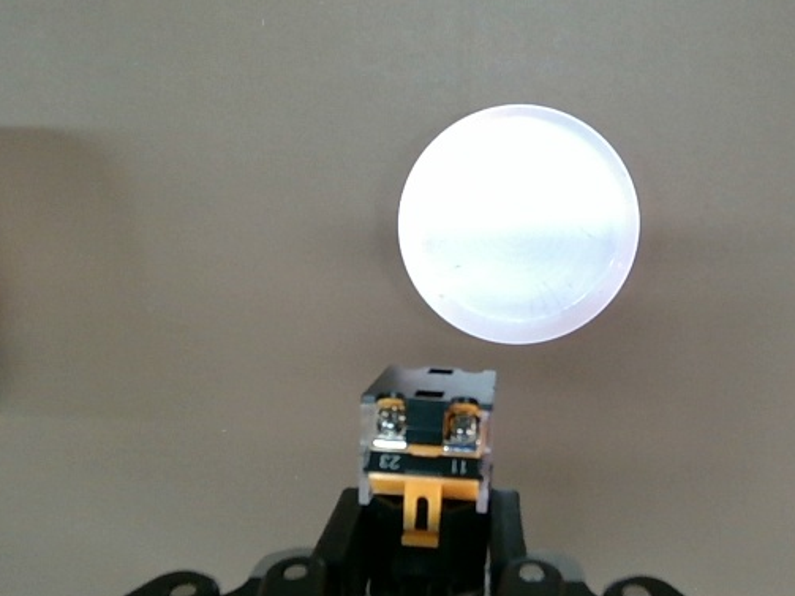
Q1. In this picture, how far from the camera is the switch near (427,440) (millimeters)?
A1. Around 134 millimeters.

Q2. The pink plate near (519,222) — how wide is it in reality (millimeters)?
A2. I'd say 184 millimeters.

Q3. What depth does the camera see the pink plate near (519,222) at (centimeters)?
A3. Around 47.9 centimeters.

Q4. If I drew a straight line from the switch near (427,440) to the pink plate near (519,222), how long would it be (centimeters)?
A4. My estimate is 36.1 centimeters.

